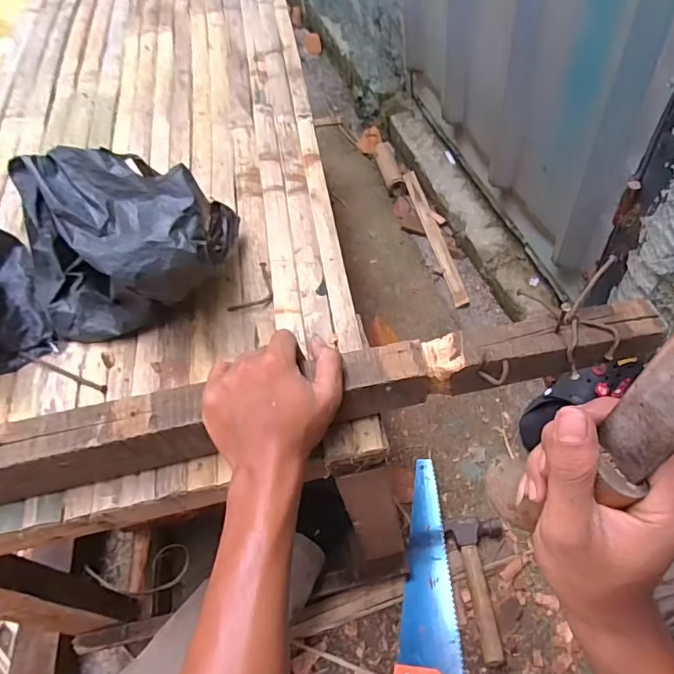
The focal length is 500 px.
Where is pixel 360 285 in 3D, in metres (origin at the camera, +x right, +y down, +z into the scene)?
(0.065, -0.111, 1.161)

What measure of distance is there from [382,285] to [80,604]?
2.638ft

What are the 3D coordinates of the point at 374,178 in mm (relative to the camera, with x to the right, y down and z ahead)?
(114, -412, 1359)

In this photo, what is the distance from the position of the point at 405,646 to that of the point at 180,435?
0.512m

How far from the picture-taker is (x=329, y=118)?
1579mm

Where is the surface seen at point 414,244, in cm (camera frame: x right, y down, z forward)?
(19.9, -22.0, 121.9)

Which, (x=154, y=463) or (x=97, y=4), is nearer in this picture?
(x=154, y=463)

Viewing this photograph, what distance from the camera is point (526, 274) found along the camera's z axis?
1.040 meters

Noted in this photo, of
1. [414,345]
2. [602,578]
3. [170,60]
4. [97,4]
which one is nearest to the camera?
[602,578]

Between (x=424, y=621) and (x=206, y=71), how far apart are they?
36.49 inches

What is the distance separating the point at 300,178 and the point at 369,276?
511 millimetres

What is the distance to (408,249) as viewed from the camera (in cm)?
121.2

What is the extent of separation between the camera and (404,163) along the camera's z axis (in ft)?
4.560

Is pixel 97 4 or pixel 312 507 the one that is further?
pixel 97 4

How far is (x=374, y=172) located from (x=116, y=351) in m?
0.999

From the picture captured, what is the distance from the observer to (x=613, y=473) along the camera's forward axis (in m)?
0.209

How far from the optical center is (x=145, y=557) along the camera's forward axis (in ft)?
2.584

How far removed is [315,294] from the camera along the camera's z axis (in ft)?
1.847

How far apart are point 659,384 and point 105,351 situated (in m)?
0.515

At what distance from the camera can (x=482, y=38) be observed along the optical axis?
0.946 m

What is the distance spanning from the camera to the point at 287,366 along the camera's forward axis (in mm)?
387

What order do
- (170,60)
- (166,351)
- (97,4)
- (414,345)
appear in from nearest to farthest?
(414,345) < (166,351) < (170,60) < (97,4)
